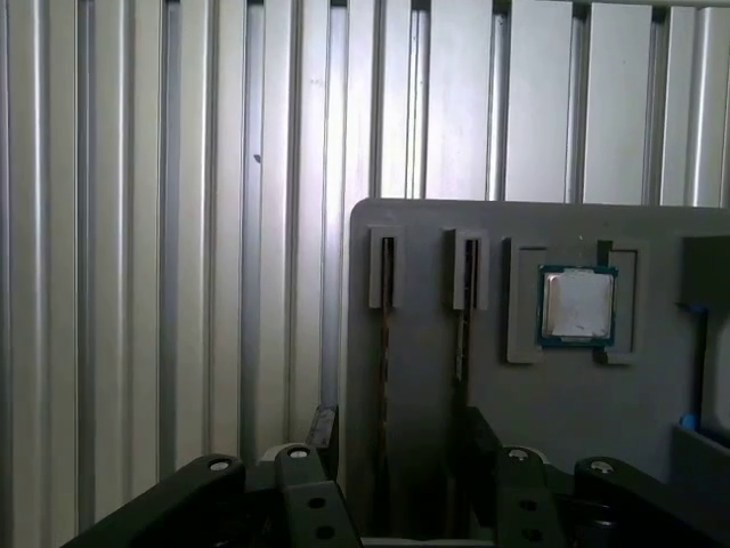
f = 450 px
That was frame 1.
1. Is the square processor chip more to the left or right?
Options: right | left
right
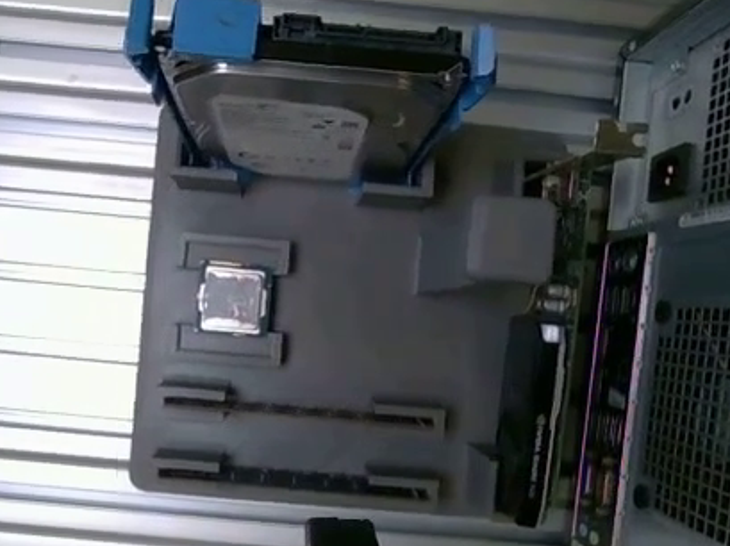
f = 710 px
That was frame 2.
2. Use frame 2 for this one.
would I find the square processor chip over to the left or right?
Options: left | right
left
